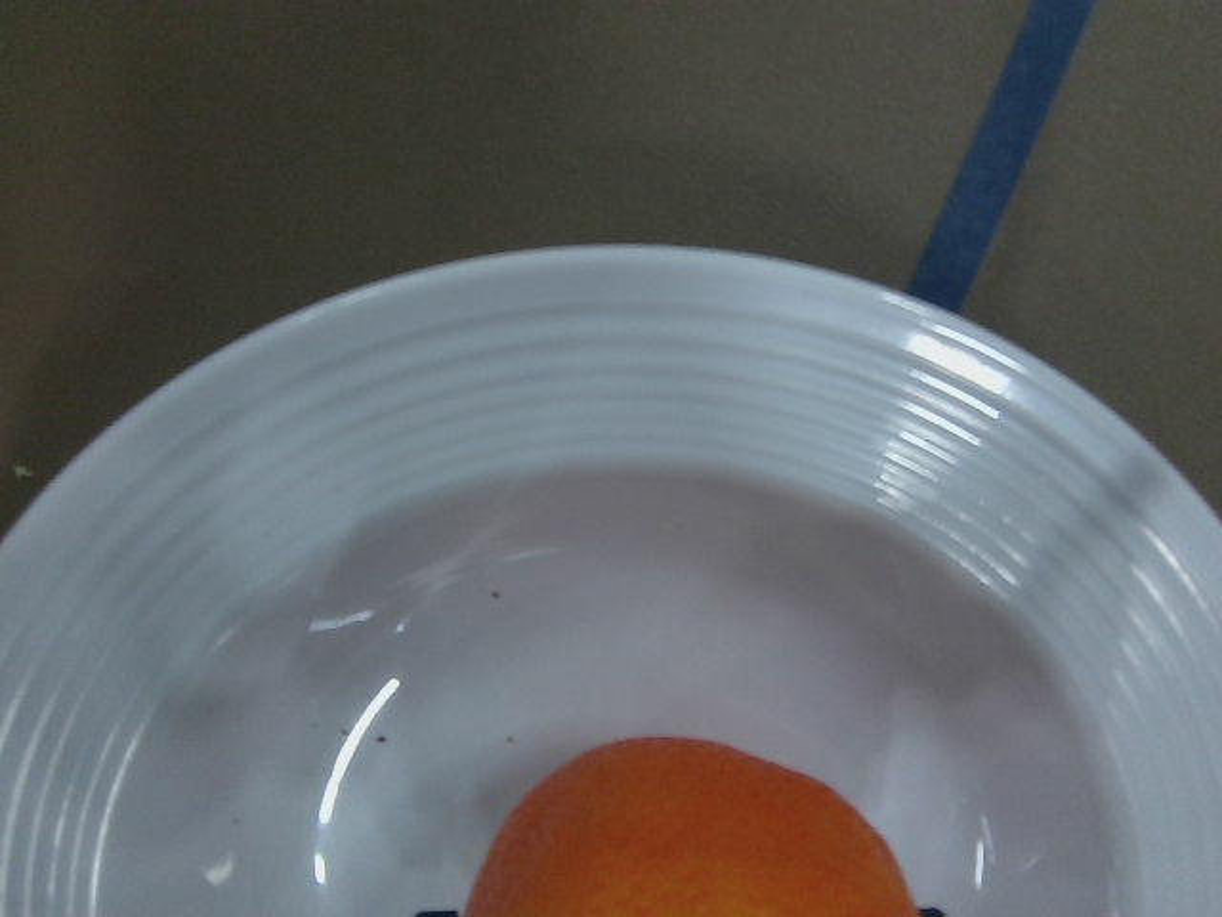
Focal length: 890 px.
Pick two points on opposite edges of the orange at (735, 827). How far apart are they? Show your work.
Physical size ≈ 5.4 cm
Edge pixels: (505, 827), (869, 827)
Size in pixels = 869 - 505 = 364 px
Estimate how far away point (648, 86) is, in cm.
14.2
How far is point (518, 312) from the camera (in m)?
0.117
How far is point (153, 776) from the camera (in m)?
0.135
